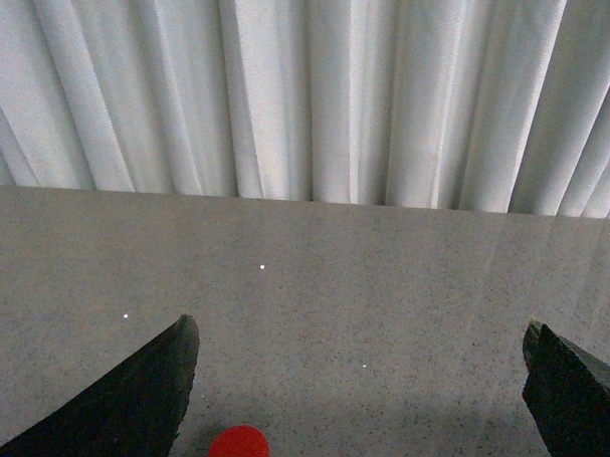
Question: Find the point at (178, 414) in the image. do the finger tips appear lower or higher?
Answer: Higher.

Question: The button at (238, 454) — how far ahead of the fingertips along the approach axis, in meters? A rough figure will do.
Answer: ~0.07m.

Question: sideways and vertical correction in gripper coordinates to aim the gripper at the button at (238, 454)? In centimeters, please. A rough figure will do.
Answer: 6cm left; 17cm down.

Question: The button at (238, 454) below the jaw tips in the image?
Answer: Yes.

